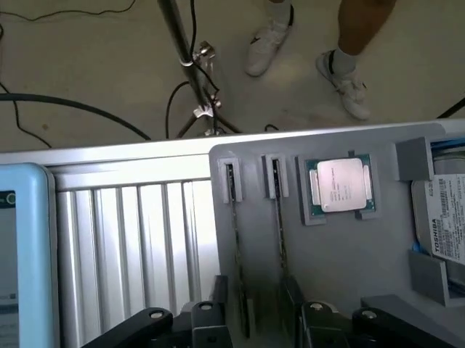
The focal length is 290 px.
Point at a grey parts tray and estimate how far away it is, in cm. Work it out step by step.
Pixel: (347, 257)
Edge pixels: (326, 134), (342, 311)
Size in the image = √((342 − 326)² + (311 − 134)²) = 178 px
Real size ≈ 15.3 cm
Distance = focal length × real size / size in the image = 290 × 15.3 / 178 = 24.9 cm
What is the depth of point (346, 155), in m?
0.243
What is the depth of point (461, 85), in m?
1.126
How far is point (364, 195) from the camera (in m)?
0.232
